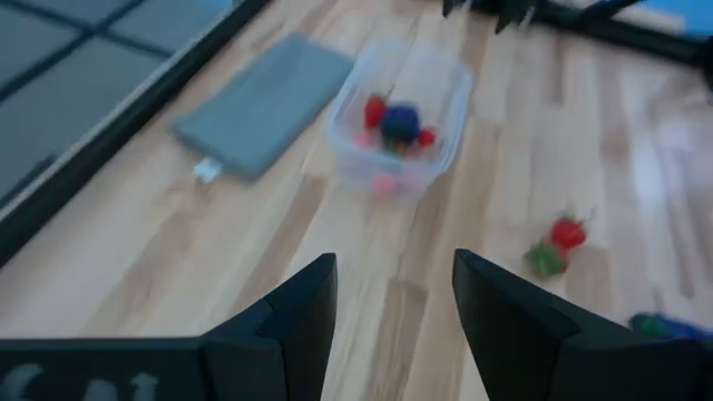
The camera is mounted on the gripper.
- What's the distance from my viewpoint to point (354, 186) in millimeters?
- 389 mm or so.
- What's the distance from my viewpoint to point (129, 20) in millimeters?
- 1860 mm or so.
- What's the distance from my viewpoint to point (564, 353) in millimeters?
- 56 mm or so.
- What's the distance from my viewpoint to point (429, 117) in millimeters?
- 477 mm or so.
- What's the distance from my viewpoint to point (146, 183) in millimeters?
- 369 mm or so.
- What's the distance from my viewpoint to point (11, 117) in millimeters?
- 1425 mm or so.
- the camera and point (93, 28) less than 4000 mm apart? True or false?
- true
